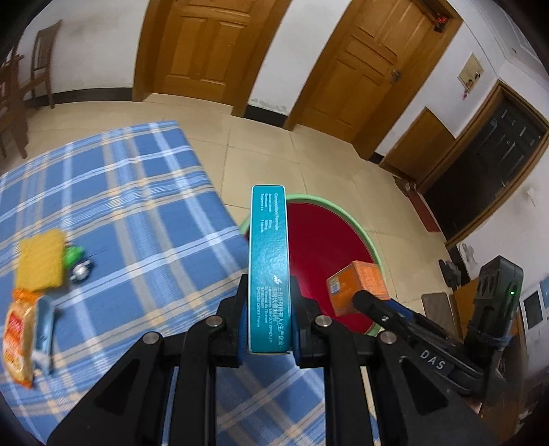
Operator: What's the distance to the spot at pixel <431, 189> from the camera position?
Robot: The distance from the camera to the spot at pixel <431, 189> is 82.8 inches.
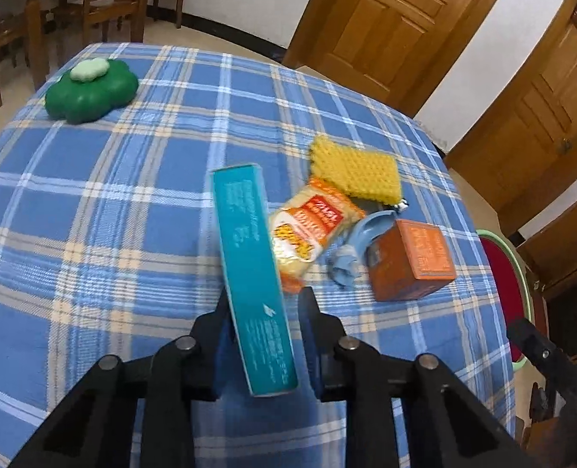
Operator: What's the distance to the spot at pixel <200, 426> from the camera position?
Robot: The distance from the camera to the spot at pixel <200, 426> is 4.0 inches.
